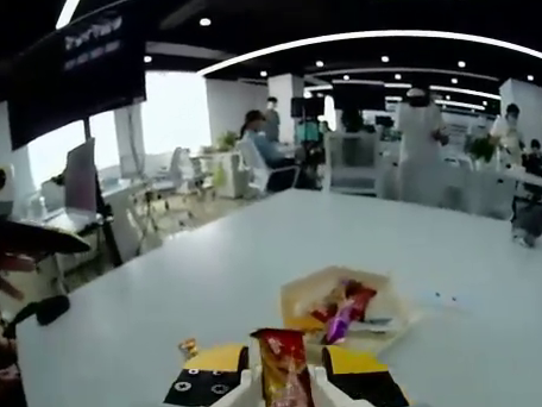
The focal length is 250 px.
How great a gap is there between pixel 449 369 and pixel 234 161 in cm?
387.1

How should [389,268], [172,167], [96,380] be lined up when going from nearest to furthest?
[96,380]
[389,268]
[172,167]

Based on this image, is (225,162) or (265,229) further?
(225,162)

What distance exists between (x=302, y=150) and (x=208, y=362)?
157.18 inches

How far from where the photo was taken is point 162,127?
4.666 metres

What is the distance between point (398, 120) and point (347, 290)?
208.2cm

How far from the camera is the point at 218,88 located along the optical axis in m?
5.526

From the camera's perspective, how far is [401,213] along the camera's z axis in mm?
782

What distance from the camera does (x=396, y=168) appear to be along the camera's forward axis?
2.199 m

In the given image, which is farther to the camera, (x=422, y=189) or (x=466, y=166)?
(x=422, y=189)

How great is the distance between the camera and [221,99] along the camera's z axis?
5626 mm

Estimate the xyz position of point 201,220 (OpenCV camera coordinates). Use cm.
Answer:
(-90.0, 21.1, 317.5)

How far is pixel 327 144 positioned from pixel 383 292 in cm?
172.3

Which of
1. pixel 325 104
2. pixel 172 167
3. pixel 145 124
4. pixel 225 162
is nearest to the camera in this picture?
pixel 172 167

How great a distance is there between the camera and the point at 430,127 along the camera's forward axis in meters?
1.765

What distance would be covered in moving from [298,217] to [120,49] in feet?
2.512

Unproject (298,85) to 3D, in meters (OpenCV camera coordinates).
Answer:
(0.664, -3.040, 5.922)

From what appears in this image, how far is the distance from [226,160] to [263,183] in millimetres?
1723

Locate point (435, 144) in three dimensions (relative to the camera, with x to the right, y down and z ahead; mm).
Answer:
(1391, -546, 1792)

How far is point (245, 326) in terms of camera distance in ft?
1.163

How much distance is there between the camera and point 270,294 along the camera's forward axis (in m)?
0.434

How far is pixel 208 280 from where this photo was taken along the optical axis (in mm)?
492

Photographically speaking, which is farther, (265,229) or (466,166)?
(466,166)
